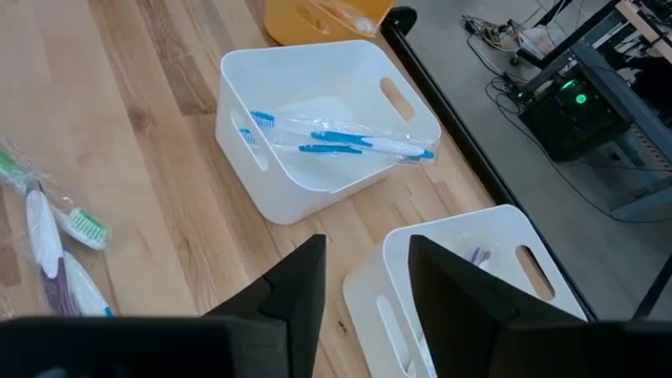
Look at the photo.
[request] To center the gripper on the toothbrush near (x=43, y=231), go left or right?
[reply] left
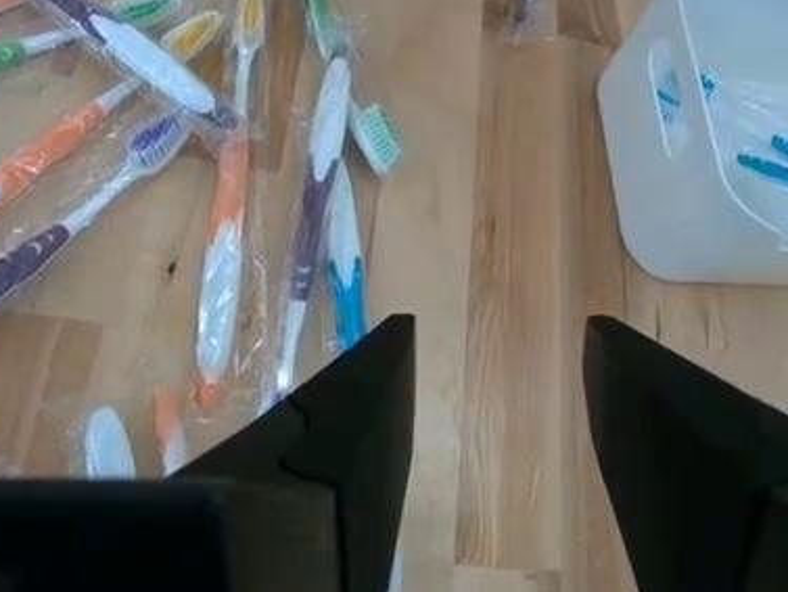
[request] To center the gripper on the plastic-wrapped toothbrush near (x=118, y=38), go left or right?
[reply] left
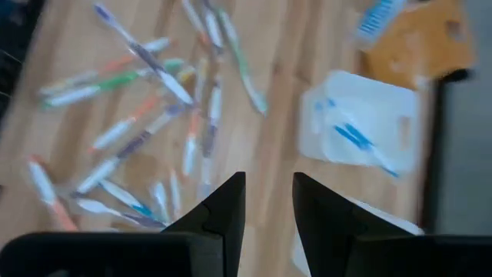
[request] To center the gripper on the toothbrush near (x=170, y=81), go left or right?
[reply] left
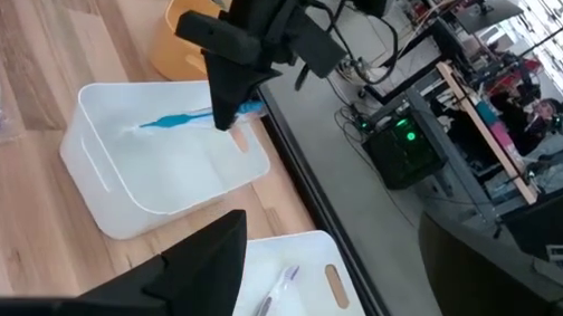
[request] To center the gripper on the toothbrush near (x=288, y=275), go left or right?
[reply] left
